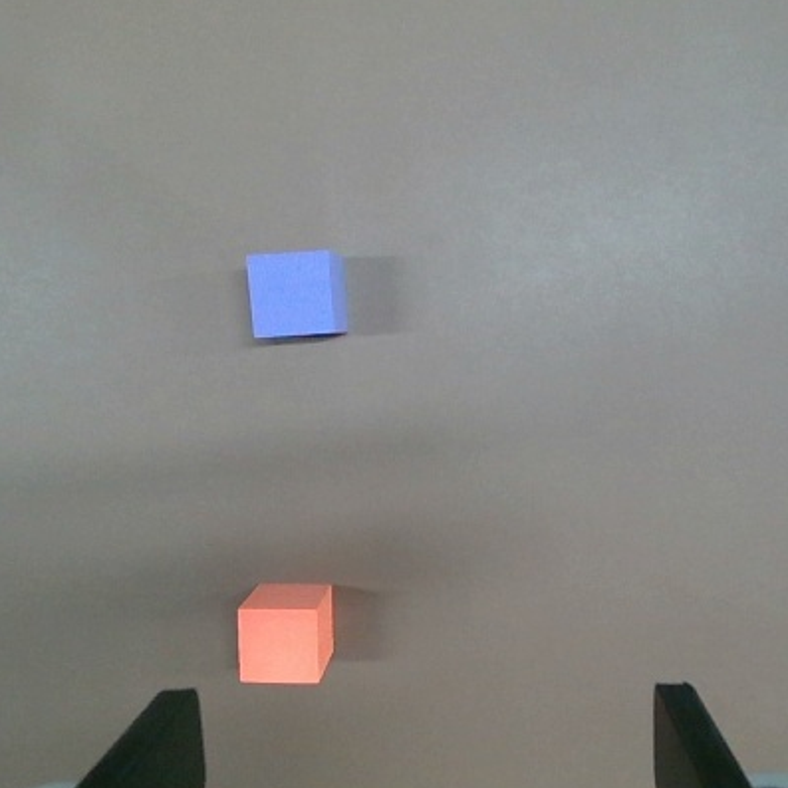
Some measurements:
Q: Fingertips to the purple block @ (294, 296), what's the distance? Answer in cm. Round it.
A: 43 centimetres
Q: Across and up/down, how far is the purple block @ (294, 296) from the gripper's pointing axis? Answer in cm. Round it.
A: 12 centimetres left, 10 centimetres up
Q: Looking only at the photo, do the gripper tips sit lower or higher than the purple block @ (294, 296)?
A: lower
